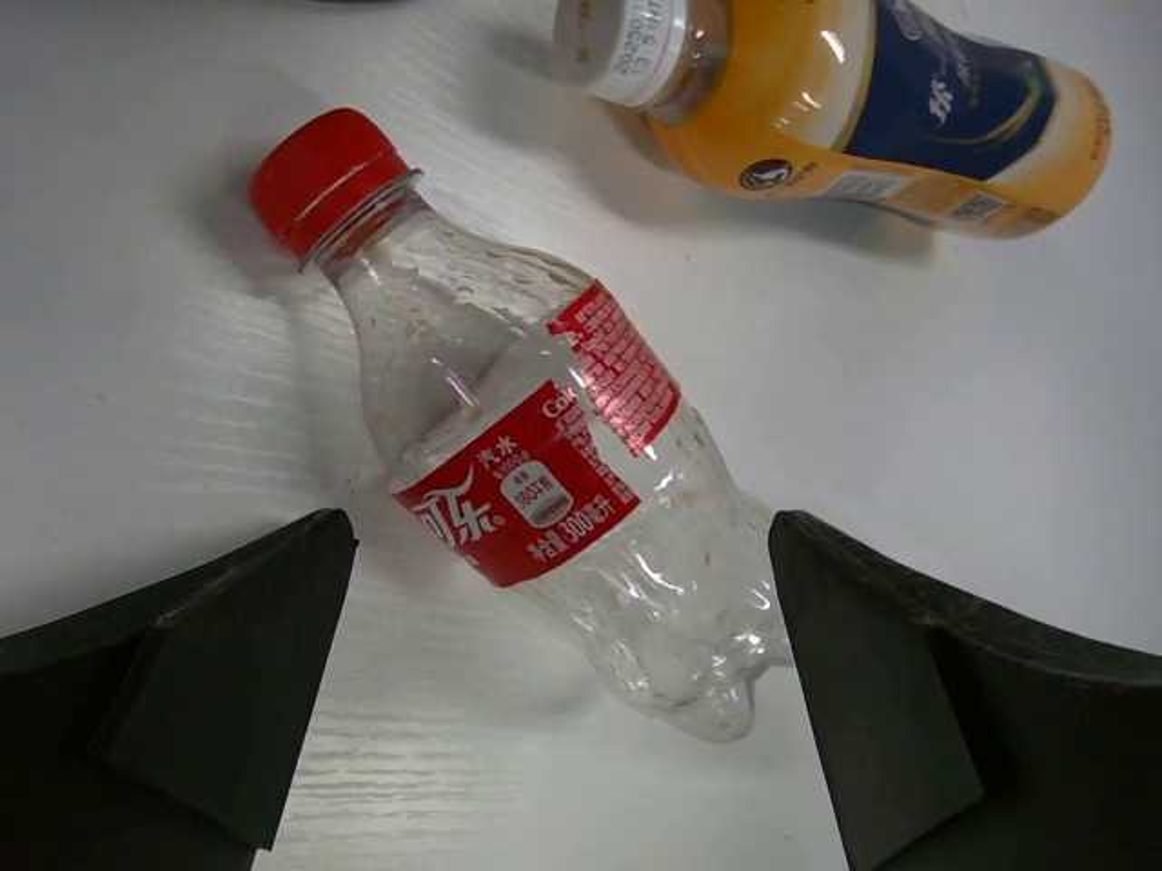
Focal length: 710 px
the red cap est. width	1.7 cm
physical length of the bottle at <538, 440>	15.1 cm
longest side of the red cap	2.9 cm
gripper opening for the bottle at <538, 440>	5.8 cm
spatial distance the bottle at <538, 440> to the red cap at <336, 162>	6.3 cm
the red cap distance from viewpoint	13.0 cm
